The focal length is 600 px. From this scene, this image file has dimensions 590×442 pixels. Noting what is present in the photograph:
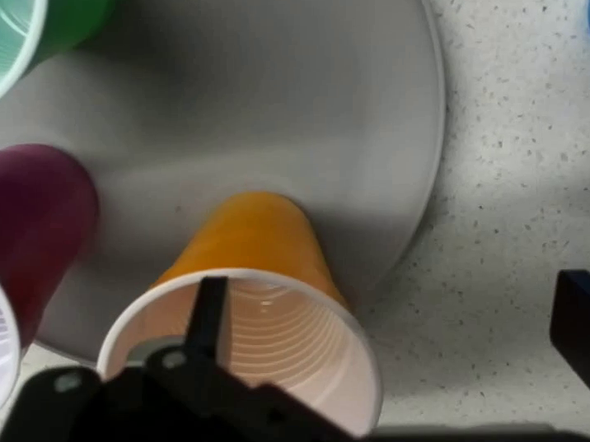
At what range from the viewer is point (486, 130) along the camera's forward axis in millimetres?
284

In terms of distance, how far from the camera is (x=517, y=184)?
29.2 cm

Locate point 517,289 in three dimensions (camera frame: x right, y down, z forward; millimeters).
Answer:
(113, 35, 311)

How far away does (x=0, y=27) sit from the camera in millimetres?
229

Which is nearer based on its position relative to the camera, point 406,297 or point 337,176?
point 337,176

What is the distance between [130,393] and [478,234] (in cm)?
22.6

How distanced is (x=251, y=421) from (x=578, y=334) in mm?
96

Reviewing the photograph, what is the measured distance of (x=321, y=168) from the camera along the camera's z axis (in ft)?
0.942

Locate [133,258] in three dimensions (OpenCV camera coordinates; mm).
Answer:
(-82, 19, 304)

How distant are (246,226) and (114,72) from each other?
107mm

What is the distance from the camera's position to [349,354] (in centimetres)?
20.4

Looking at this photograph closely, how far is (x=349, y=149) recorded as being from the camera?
11.16 inches

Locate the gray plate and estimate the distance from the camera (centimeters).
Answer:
(357,88), 27.4 centimeters

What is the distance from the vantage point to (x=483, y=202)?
0.296 meters

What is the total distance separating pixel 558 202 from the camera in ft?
0.966

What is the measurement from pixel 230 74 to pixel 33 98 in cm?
9.3

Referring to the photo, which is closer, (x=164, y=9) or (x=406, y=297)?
(x=164, y=9)
